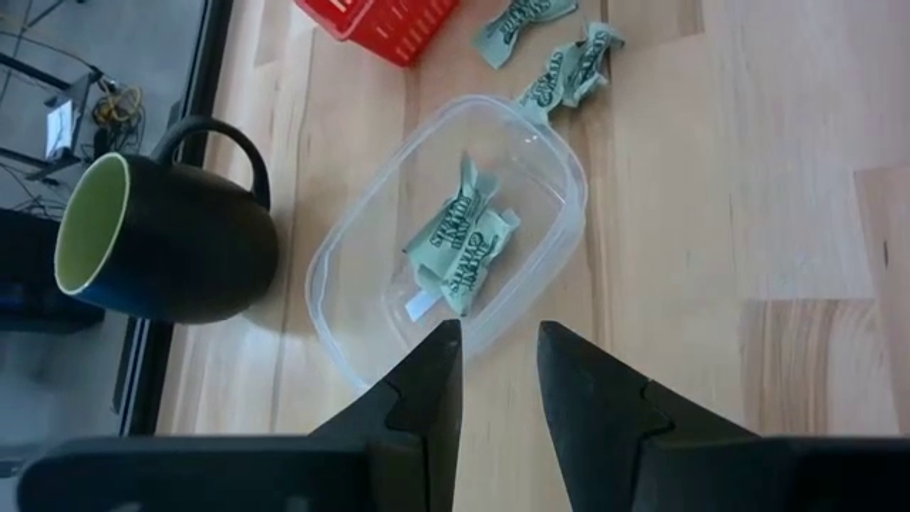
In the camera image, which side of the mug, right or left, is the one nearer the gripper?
right
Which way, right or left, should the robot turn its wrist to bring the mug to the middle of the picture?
left
